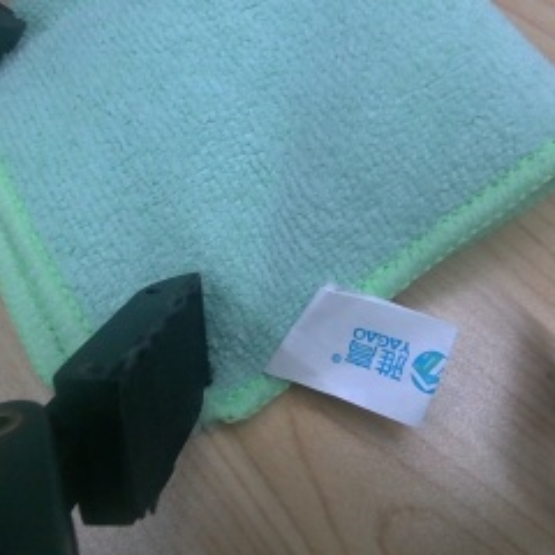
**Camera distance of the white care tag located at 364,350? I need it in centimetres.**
That's 8.8 cm.

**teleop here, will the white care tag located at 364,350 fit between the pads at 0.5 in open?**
No

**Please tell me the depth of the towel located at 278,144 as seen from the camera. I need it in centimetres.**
Looks like 9.8 cm.

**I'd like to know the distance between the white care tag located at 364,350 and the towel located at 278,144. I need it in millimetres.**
43 mm or so.

